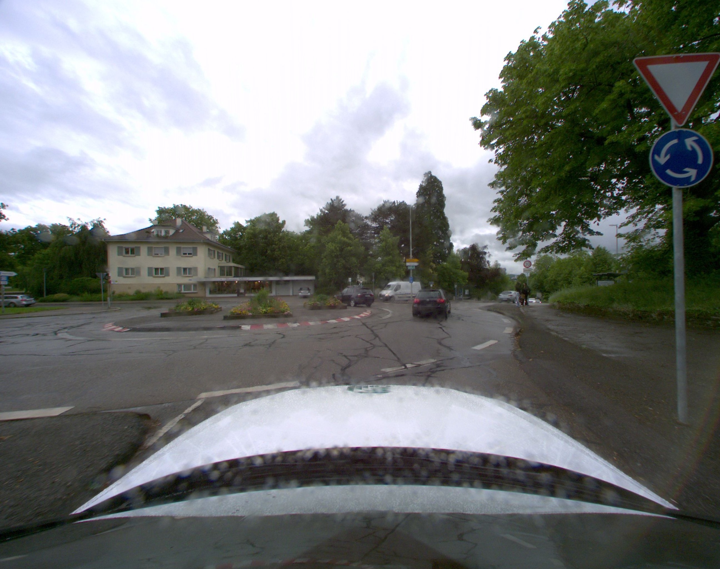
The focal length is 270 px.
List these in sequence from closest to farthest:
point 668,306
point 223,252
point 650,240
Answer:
point 668,306
point 650,240
point 223,252

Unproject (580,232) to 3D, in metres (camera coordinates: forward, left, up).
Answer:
(10.10, -8.10, 1.84)

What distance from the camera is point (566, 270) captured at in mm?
76154

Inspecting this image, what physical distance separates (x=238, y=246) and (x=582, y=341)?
6308 cm

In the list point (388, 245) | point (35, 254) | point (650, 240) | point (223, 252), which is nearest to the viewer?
point (650, 240)

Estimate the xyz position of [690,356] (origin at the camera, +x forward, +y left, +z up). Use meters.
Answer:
(5.27, -6.37, -1.41)

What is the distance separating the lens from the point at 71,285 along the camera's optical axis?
39.2 meters

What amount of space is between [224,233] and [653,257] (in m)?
66.9

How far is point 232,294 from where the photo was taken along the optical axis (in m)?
43.7

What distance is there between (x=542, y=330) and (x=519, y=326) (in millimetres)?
1464

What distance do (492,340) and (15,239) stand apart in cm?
8500

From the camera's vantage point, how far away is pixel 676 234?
11698mm

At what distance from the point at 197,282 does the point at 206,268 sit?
255cm

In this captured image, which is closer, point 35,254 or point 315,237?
point 315,237

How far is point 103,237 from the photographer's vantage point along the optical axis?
42570mm

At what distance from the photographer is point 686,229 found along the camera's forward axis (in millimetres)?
11167

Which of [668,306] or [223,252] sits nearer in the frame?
[668,306]

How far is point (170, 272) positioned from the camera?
42.2 metres

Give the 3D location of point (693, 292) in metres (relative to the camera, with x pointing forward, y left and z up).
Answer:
(8.95, -10.92, -0.31)

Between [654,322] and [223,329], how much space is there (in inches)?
590

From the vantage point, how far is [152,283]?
41.8 m

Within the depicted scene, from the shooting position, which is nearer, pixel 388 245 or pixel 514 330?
pixel 514 330

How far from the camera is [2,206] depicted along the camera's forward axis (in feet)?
171
